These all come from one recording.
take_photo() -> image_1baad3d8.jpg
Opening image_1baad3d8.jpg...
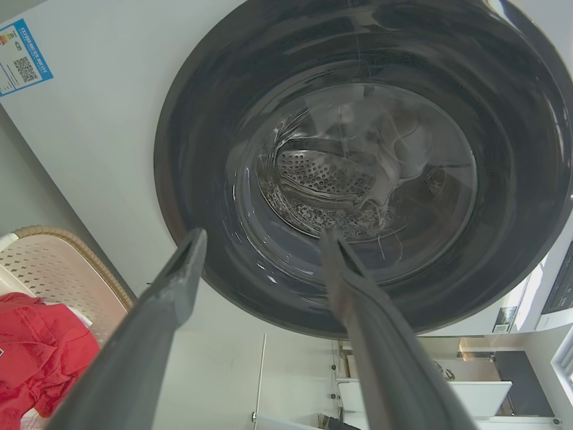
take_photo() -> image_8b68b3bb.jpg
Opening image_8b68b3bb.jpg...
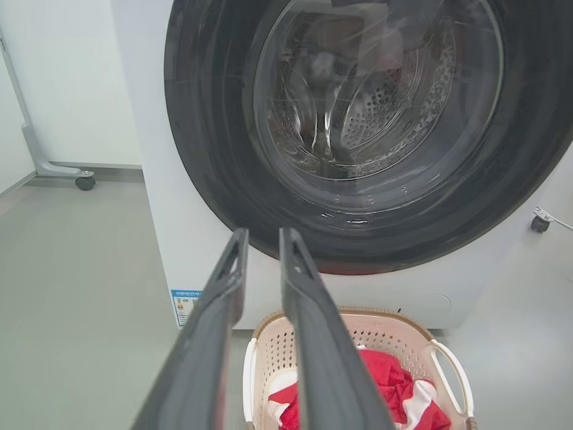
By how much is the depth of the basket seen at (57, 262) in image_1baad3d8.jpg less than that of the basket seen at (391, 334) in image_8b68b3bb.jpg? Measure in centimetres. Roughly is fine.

15 centimetres

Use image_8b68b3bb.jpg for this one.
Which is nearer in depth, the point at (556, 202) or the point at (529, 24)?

the point at (529, 24)

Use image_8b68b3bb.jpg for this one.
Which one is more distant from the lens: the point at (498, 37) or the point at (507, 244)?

the point at (507, 244)

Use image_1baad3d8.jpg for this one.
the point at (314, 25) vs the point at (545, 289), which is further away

the point at (545, 289)

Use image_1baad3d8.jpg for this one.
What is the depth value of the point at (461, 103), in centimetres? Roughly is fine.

30 centimetres

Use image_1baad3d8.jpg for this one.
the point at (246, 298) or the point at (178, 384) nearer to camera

the point at (246, 298)

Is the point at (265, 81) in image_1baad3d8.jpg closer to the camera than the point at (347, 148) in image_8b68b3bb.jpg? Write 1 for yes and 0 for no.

1

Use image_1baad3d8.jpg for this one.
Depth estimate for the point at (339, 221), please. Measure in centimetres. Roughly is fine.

45 centimetres

